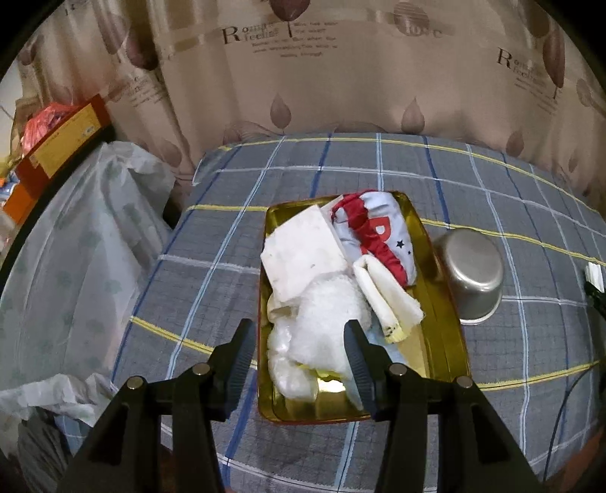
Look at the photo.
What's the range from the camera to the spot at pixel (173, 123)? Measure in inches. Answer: 15.3
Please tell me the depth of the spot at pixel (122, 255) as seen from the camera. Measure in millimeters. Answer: 543
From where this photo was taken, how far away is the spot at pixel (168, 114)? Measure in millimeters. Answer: 368
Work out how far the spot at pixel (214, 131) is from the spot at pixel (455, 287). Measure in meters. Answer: 0.566
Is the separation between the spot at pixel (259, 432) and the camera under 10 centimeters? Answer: No
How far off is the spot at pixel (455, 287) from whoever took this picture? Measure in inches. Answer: 7.8
